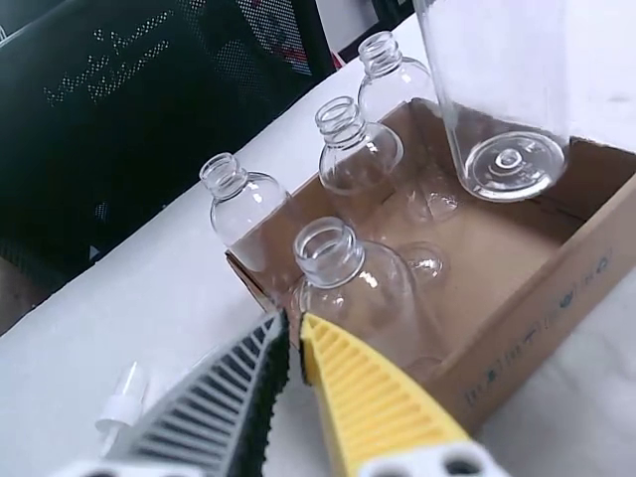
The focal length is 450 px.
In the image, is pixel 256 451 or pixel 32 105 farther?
pixel 32 105

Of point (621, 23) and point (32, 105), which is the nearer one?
point (621, 23)

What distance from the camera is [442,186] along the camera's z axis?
301mm

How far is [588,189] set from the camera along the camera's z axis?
0.23 metres

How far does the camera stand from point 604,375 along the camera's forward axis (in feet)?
0.64

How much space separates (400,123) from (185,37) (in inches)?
15.15

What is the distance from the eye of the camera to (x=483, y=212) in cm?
28.8

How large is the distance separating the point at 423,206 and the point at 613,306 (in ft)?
0.40

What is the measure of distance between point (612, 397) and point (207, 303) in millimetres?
264

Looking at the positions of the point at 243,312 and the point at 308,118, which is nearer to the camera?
the point at 243,312

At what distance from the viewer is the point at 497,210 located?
0.931 ft

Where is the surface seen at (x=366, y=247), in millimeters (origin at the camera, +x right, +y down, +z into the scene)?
(17, 2, 160)

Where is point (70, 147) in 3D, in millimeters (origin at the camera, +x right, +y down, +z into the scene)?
(-291, -111, 527)

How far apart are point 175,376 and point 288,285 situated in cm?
10.3

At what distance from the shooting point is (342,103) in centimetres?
21.0

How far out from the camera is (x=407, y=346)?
185mm

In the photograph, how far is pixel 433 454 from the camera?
0.08 meters

